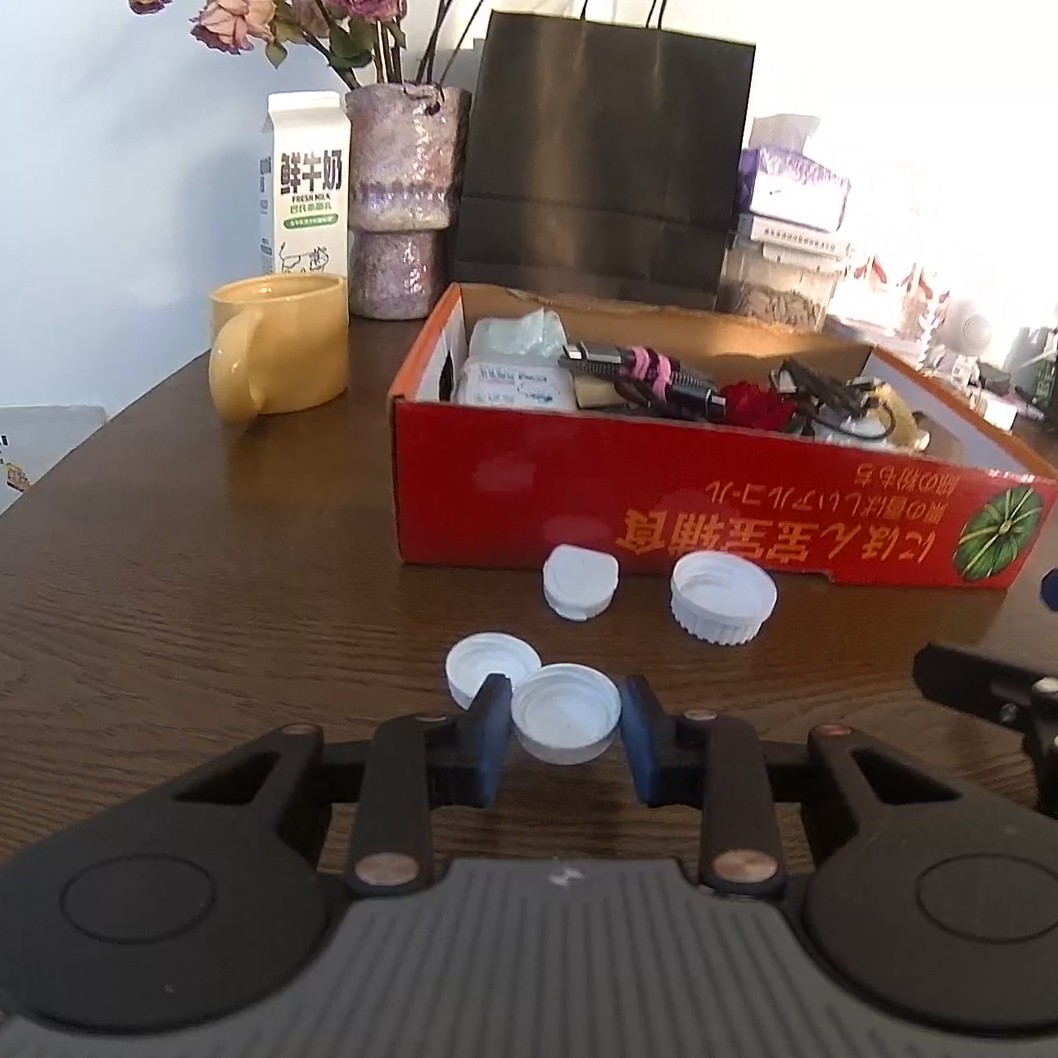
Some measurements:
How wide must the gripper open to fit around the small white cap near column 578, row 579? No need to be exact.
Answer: 27 mm
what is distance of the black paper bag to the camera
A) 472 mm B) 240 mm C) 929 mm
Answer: A
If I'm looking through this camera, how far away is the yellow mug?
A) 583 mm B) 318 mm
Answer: B
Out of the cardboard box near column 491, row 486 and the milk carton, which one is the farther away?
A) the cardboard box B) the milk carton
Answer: B
